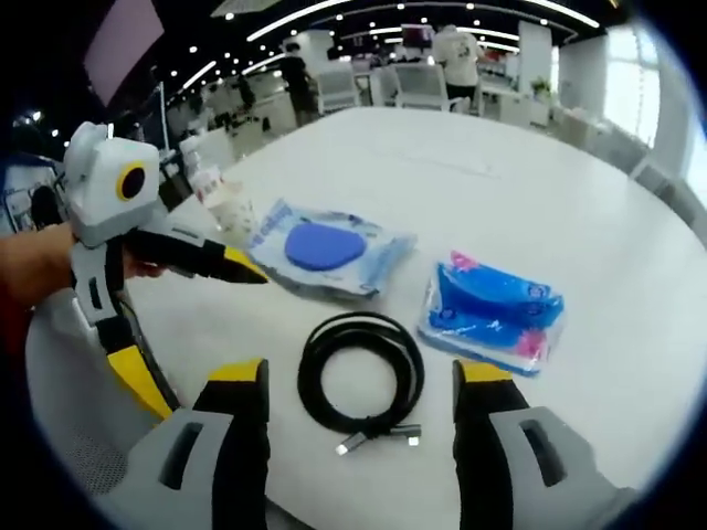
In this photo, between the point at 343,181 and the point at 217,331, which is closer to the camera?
the point at 217,331

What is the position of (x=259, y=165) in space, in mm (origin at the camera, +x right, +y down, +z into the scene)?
(-281, -271, 584)

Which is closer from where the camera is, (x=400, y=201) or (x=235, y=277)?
(x=235, y=277)

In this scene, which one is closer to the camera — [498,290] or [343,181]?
[498,290]

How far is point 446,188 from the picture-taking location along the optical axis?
368 mm

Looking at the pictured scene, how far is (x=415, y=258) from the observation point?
0.268 meters

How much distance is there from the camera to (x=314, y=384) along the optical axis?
17.5 cm

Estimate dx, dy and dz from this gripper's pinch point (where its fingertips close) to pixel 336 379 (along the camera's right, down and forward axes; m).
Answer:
(-0.030, 0.047, 0.056)

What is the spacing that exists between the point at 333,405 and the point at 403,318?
10.4 centimetres

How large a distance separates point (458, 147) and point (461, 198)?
0.261 metres

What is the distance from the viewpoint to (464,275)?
21.4 centimetres

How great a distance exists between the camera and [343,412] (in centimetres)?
16.2

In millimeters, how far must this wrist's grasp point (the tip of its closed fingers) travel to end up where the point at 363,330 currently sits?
79

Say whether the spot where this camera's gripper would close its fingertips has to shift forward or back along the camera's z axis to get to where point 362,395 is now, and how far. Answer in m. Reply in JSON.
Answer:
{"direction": "forward", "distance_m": 0.043}

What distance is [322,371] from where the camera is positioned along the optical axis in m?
0.190

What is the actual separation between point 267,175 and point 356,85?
8.595 ft

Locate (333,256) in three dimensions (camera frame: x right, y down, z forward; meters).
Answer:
(-0.029, -0.004, 0.268)

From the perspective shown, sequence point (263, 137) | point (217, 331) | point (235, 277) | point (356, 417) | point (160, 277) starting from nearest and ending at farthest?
1. point (356, 417)
2. point (235, 277)
3. point (217, 331)
4. point (160, 277)
5. point (263, 137)

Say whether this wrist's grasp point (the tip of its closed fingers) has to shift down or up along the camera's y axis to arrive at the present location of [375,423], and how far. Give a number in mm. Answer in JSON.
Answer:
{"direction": "down", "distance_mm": 64}

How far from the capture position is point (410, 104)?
1.658 m

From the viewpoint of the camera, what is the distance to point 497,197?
337 mm

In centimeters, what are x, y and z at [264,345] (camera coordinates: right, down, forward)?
(-9.5, 8.6, 21.3)

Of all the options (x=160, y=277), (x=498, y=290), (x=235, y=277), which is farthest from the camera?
(x=160, y=277)

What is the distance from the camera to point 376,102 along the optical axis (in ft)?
9.898

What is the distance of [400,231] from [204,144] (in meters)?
2.040

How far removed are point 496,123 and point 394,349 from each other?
0.968 meters

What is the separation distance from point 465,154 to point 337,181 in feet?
1.027
